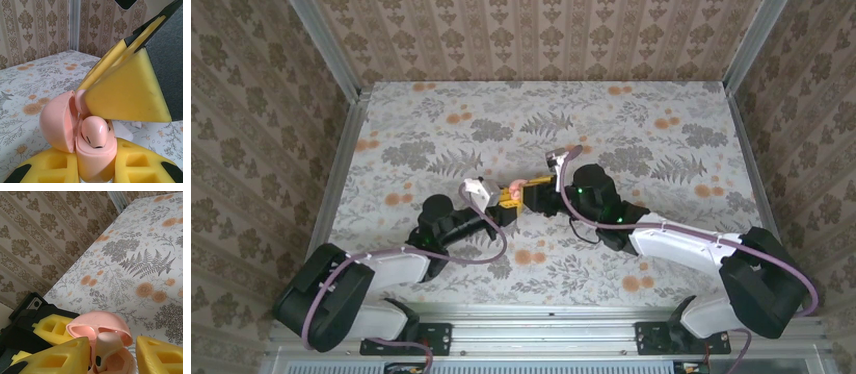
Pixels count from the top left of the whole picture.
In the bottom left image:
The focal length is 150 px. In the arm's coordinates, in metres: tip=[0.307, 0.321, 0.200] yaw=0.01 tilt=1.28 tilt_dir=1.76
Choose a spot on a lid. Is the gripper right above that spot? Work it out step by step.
Lid: pixel (101, 322)
Going straight down, the gripper lands at: (112, 343)
Error right in the picture ≈ -0.004 m
Error up in the picture ≈ 0.012 m
Picture right, in the arm's axes = (cos(yaw), sin(yaw)) = (cos(0.01), sin(0.01)) = (1.000, 0.010)
Picture up, in the arm's axes = (-sin(yaw), cos(yaw)) = (-0.010, 1.000)
Move = error right × picture right + error up × picture up = -0.004 × (1.000, 0.010) + 0.012 × (-0.010, 1.000) = (-0.004, 0.012) m
New position = tip + move = (0.307, 0.321) + (-0.004, 0.012) = (0.303, 0.333) m
Length of the move = √((-0.004)² + 0.012²) = 0.013 m
Lined up (within 0.02 m)? 0.013 < 0.02, so yes
